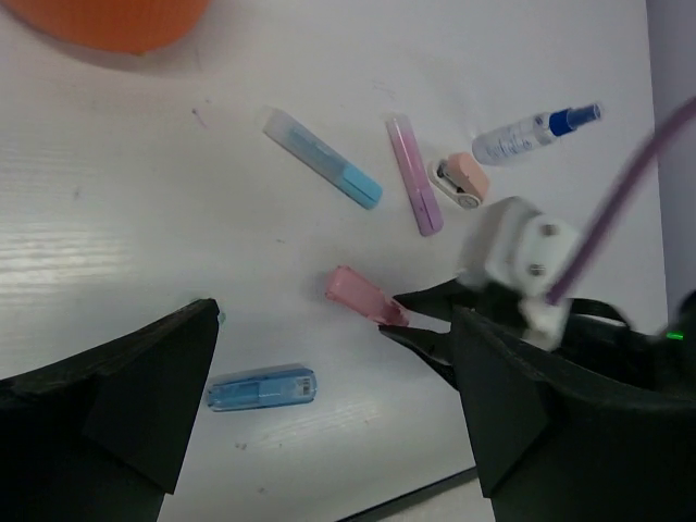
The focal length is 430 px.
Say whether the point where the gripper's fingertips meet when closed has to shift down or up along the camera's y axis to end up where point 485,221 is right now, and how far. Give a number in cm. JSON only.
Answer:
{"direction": "up", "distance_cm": 3.6}

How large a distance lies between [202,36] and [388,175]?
0.193m

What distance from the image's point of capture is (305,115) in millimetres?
363

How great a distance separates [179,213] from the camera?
306 millimetres

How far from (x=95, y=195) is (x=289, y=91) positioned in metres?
0.172

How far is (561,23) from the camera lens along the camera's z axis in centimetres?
57.4

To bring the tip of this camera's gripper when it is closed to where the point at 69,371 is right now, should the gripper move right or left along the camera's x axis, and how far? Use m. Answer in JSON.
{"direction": "left", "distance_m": 0.049}

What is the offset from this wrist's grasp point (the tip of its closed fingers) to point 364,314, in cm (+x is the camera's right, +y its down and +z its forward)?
(1.9, 2.2, 17.9)

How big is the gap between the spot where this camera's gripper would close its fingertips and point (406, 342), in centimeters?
16.5

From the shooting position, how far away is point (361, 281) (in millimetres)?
328

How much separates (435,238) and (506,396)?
0.347m

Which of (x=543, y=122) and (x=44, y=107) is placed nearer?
(x=44, y=107)

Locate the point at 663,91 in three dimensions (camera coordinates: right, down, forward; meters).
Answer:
(0.537, -0.294, 0.719)

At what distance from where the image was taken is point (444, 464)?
426 millimetres

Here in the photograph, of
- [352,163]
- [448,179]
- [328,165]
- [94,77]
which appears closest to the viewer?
[94,77]

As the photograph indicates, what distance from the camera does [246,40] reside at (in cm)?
33.9

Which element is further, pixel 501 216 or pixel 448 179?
pixel 448 179

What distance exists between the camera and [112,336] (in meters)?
0.280

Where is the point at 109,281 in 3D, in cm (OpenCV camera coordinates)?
(-15.8, 1.1, 28.1)

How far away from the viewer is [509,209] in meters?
0.184

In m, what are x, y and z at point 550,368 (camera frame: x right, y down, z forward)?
(0.042, 0.022, 0.089)

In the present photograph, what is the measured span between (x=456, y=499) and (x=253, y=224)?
13.21 inches

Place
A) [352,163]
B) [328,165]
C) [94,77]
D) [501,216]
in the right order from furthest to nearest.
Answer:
[352,163] → [328,165] → [94,77] → [501,216]

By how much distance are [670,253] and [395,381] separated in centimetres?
60.9

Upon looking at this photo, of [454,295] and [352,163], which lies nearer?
[454,295]

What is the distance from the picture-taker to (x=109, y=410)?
8.4 cm

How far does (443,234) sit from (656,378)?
26.9cm
